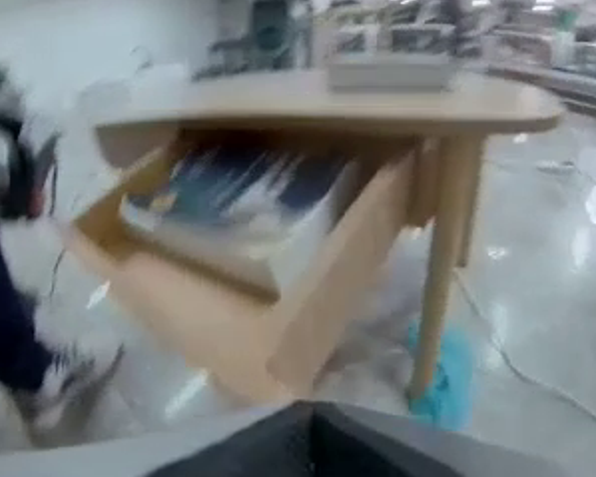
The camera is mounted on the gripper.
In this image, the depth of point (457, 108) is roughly 9.2 inches.
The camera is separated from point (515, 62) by 117.6 inches.
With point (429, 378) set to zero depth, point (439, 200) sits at -4.1 inches.
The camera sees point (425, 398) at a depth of 17.2 inches.
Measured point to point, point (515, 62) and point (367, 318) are 167.2 inches apart.
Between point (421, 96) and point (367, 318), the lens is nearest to point (421, 96).
